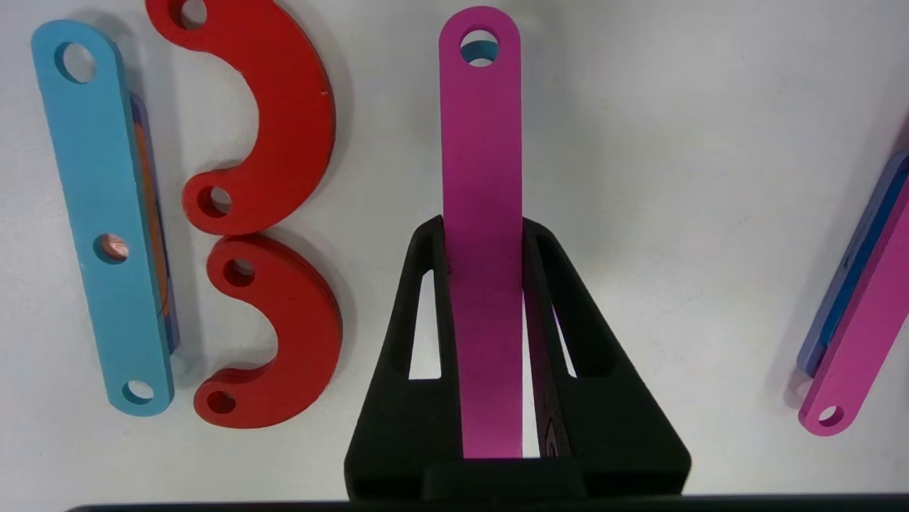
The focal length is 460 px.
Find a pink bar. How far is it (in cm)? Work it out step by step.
Pixel: (480, 157)
Edge pixels: (444, 232), (522, 231)
Size in the image = √((522 - 444)² + (232 - 231)²) = 78 px
Physical size ≈ 1.9 cm
Distance from the camera = focal length · physical size / size in the image = 460 · 1.9 / 78 = 11.2 cm
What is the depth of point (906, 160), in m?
0.15
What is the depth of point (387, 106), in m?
0.14
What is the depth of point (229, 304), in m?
0.15
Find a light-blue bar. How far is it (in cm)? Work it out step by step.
Pixel: (99, 212)
Edge pixels: (70, 225), (145, 208)
Size in the image = √((145 - 70)² + (225 - 208)²) = 77 px
Physical size ≈ 2.2 cm
Distance from the camera = focal length · physical size / size in the image = 460 · 2.2 / 77 = 13.1 cm
